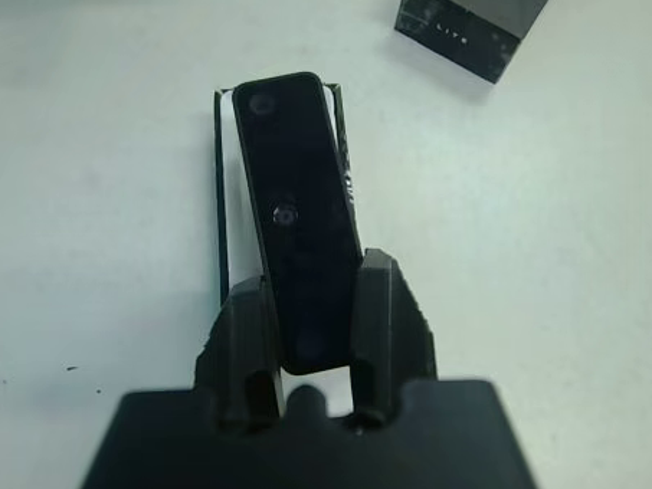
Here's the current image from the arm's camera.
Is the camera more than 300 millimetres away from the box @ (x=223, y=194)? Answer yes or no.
no
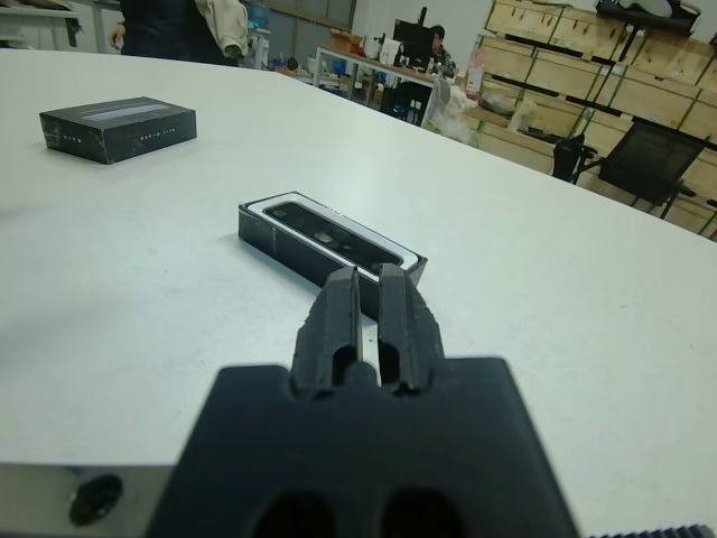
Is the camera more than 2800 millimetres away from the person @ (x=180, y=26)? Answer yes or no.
no
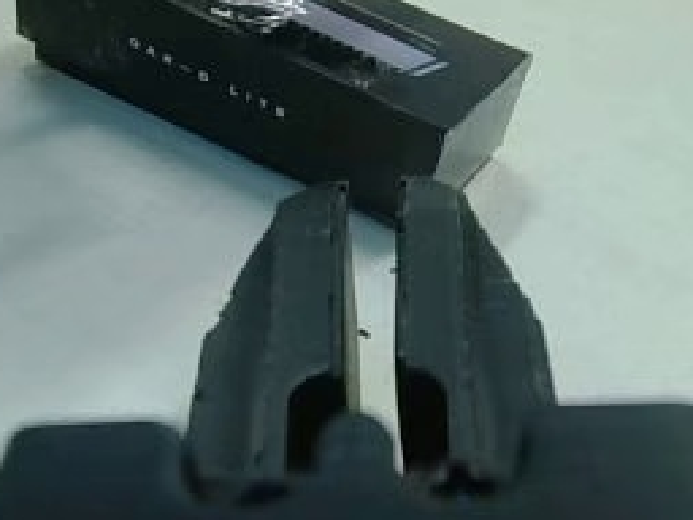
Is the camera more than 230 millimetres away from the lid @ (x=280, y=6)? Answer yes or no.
no
